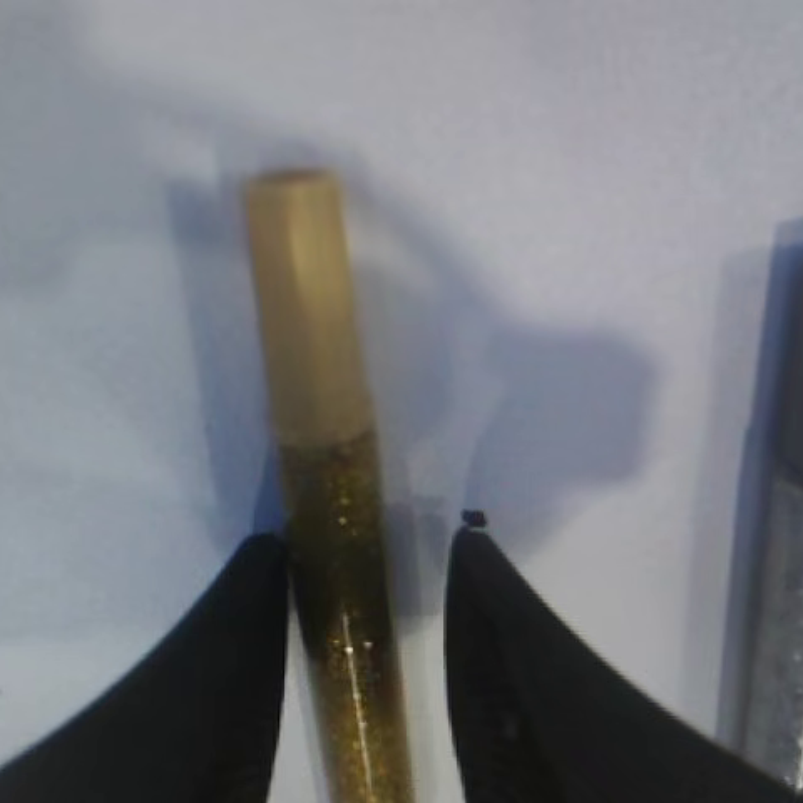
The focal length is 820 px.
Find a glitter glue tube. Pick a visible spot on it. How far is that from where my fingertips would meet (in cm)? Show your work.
Where the fingertips would meet: at (369, 590), depth ≈ 12.0 cm
Glitter glue tube: at (313, 363), depth ≈ 10.4 cm
Ahead = object depth - fingertip depth = 10.4 - 12.0 = -1.6 cm
Right of the fingertips ≈ -0.7 cm
Down from the fingertips ≈ -3.3 cm
Total distance = sqrt(ahead^2 + right^2 + down^2) = sqrt((-1.6)^2 + (-0.7)^2 + (-3.3)^2) = 3.7 cm
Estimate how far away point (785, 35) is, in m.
0.10
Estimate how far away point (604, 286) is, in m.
0.11
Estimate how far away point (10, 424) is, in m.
0.11
